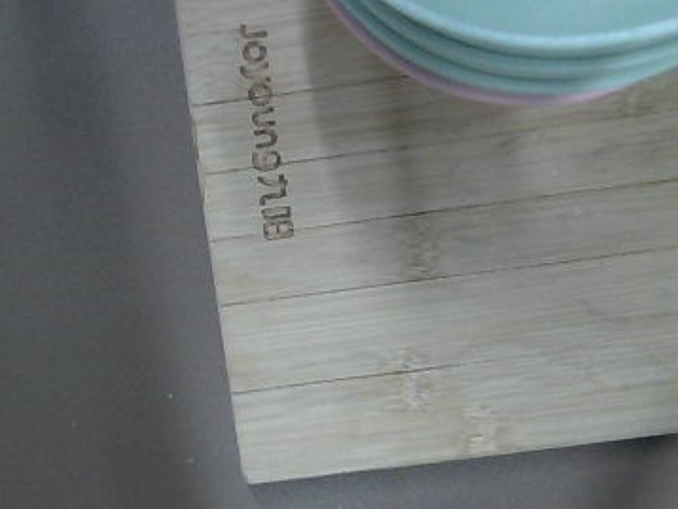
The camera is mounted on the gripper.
### How far away from the viewer does the spot at (x=178, y=237) sit in centimetres?
about 31.1 centimeters

### Between the spot at (x=273, y=356) and the spot at (x=493, y=61), which is further from where the shot was taken?
the spot at (x=273, y=356)

### From the spot at (x=644, y=105), how far is the spot at (x=322, y=80) in centimetres?
about 10.5 centimeters

### does the spot at (x=644, y=105) sit further than 12 centimeters away from the lens
yes

### Say the depth of the spot at (x=605, y=197). [centimetres]
about 30.1 centimeters

